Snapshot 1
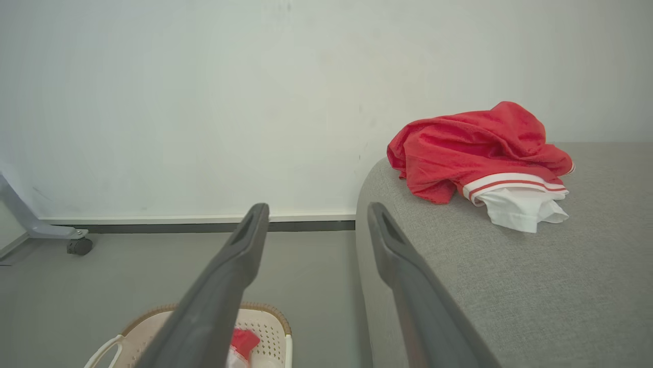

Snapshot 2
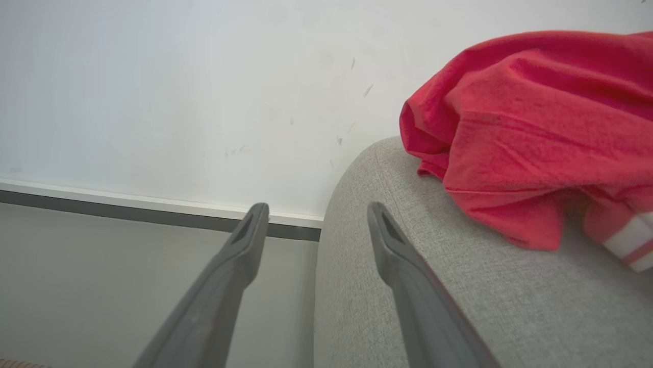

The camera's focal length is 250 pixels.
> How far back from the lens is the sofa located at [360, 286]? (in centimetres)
approx. 16.7 cm
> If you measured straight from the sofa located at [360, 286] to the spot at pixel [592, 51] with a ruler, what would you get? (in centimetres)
approx. 17.8 cm
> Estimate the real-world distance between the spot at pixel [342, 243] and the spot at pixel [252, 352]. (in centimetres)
approx. 27.7 cm
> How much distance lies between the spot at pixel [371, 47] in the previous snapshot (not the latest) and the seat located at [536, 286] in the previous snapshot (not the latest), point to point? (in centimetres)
approx. 52.2 cm
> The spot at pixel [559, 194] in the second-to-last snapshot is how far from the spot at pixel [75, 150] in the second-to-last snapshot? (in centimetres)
approx. 108.5 cm
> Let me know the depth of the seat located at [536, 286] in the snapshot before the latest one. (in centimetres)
approx. 21.9 cm
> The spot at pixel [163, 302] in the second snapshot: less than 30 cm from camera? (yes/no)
no
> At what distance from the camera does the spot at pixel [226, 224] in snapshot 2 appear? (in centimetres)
approx. 54.3 cm
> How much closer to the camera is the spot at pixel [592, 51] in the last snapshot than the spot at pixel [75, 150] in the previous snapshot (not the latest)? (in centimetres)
56.2 cm
